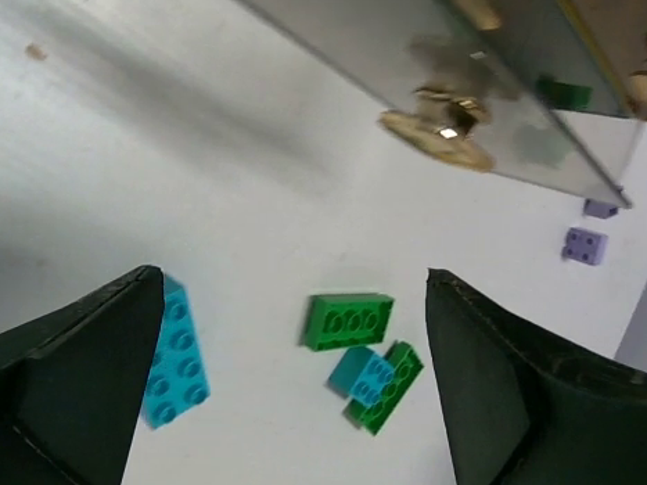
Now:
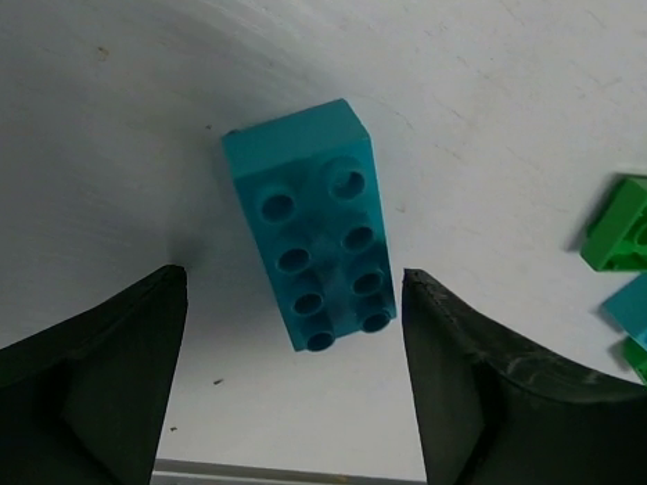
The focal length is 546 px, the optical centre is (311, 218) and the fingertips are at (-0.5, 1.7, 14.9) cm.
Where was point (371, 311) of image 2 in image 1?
[197, 388]
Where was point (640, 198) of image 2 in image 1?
[324, 306]
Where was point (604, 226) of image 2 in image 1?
[313, 326]
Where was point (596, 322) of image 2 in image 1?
[329, 392]
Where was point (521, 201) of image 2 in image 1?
[266, 319]
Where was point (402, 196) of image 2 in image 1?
[203, 324]
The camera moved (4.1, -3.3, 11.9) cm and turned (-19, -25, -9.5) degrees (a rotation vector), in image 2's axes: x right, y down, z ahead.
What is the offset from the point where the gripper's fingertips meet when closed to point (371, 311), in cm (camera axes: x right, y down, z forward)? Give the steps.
In image 1: (197, 388)
Lens distortion: small
With the camera's turn undone = (197, 388) rotated by (19, 25, 9.5) degrees = (429, 199)
Disparity in y = 199 - 311 = -112 px
Pixels from centre = 199 - 218 = -19 px
Depth = (focal length × move down - pixels from centre × move ahead) / disparity = (546 × (-3.3) - (-19) × 11.9) / (-112) = (-1801.8 - (-226.1)) / (-112) = -1575.7 / (-112) = 14.1 cm
Right of the camera = (x - centre x) × depth / focal length = (371 - 311) × 14.1 / 546 = 1.5 cm
Down from the camera = (y - centre y) × depth / focal length = (311 - 218) × 14.1 / 546 = 2.4 cm
Offset = (right, down, depth) - fingertips = (1.5, 2.4, 14.1) - (-0.5, 1.7, 14.9) = (2.0, 0.7, -0.8) cm
Between the fingers? maybe
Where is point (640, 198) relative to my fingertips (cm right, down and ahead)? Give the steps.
In image 1: (324, 306)
Lens distortion: small
With the camera's turn undone = (324, 306) rotated by (19, 25, 9.5) degrees = (582, 144)
Disparity in x = 582 - 640 = -58 px
Pixels from centre = 582 - 311 = 271 px
Depth = (focal length × move right - pixels from centre × move ahead) / disparity = (546 × 4.1 - 271 × 11.9) / (-58) = (2238.6 - 3224.9) / (-58) = -986.3 / (-58) = 17.0 cm
Right of the camera = (x - centre x) × depth / focal length = (640 - 311) × 17.0 / 546 = 10.2 cm
Down from the camera = (y - centre y) × depth / focal length = (198 - 218) × 17.0 / 546 = -0.6 cm
Offset = (right, down, depth) - fingertips = (10.2, -0.6, 17.0) - (-0.5, 1.7, 14.9) = (10.7, -2.3, 2.1) cm
Between the fingers? no
